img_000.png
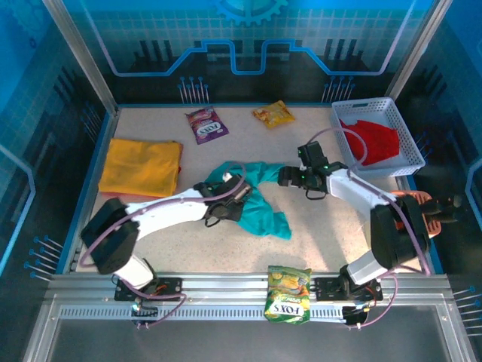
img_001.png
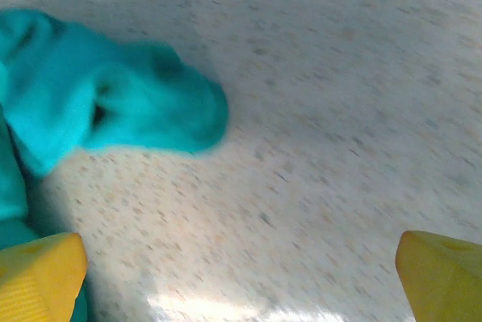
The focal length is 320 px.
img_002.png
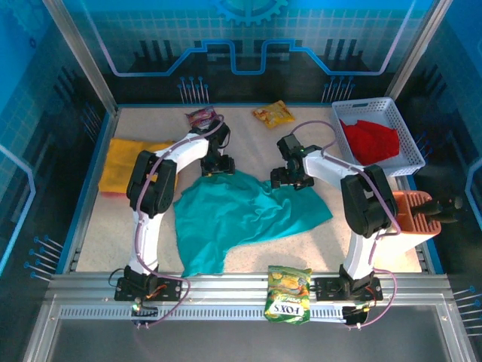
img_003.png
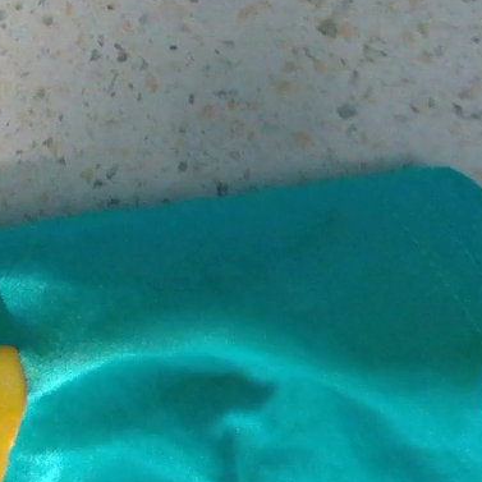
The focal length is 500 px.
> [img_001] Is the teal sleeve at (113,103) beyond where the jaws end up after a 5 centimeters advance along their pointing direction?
Yes
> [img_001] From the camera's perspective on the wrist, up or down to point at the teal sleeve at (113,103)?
Up
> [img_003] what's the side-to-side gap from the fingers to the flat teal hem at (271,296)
0.3 centimeters to the right
